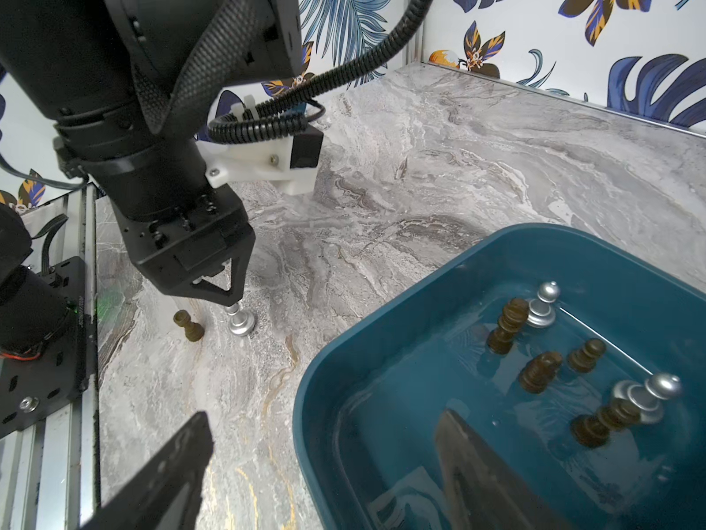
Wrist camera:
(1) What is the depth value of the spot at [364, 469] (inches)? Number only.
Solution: 7.9
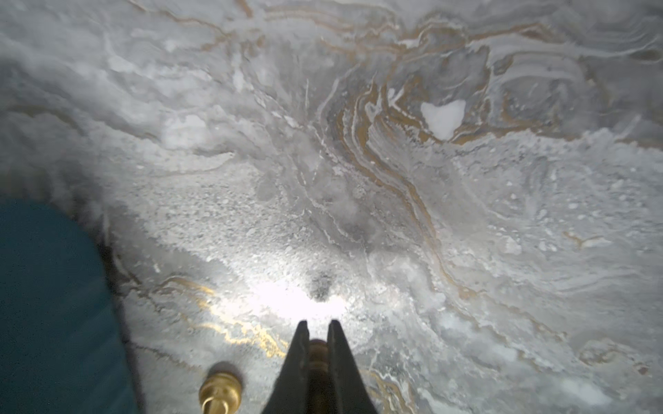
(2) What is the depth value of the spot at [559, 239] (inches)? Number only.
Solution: 5.0
